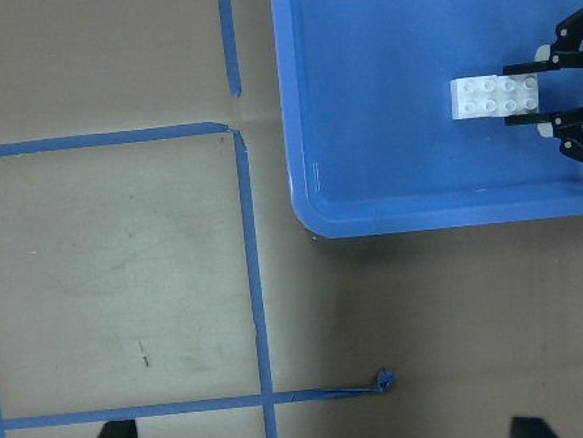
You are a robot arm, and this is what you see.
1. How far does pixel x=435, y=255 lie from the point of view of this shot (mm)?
About 522 mm from the camera.
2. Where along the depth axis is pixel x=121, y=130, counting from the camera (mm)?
506 mm or so.
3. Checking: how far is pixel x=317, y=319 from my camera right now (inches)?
Around 20.8 in.
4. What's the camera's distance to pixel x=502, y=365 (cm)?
Estimated at 53.6 cm.
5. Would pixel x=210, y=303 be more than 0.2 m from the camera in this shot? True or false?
true
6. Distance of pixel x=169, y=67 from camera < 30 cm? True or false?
false
